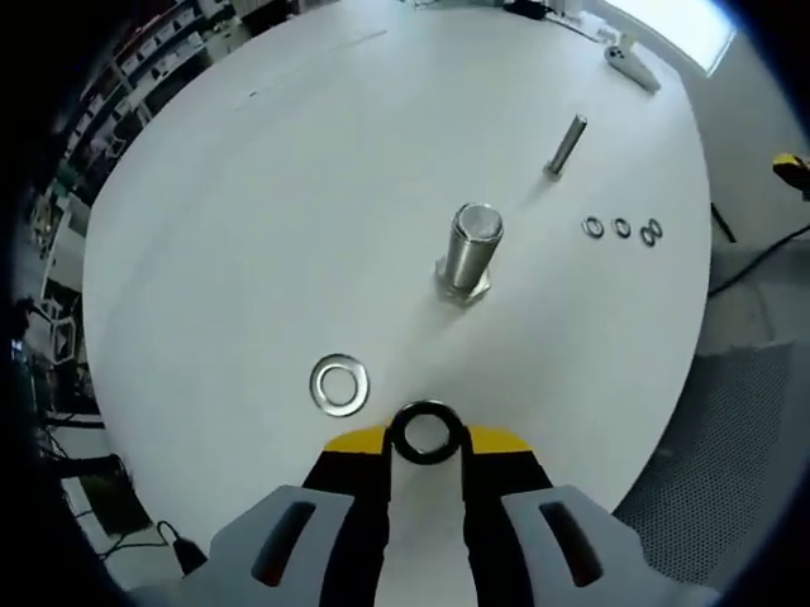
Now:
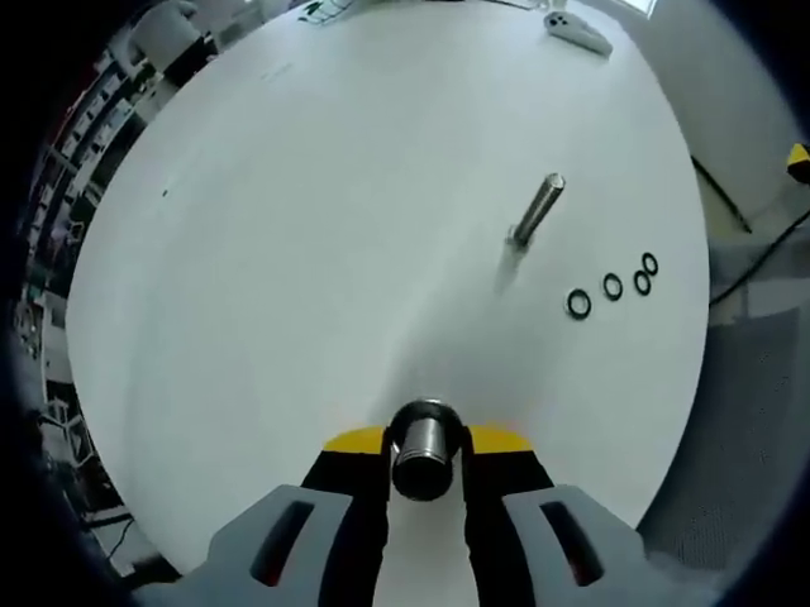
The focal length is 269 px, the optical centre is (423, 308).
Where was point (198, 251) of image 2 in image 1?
[281, 133]
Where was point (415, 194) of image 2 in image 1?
[480, 130]
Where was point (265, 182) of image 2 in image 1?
[358, 100]
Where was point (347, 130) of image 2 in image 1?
[433, 84]
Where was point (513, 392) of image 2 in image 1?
[536, 273]
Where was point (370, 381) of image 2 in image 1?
[418, 233]
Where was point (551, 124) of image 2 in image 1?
[589, 120]
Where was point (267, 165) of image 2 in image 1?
[362, 90]
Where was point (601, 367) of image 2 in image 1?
[611, 284]
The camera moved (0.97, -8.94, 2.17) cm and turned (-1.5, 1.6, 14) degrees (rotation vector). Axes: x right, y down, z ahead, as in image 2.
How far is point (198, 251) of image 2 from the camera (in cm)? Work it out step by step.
In image 1: (281, 133)
Lens distortion: too large to triangulate
Depth ~ 16.7 cm
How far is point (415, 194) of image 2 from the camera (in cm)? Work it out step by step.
In image 1: (480, 130)
Lens distortion: too large to triangulate
Depth ~ 16.4 cm
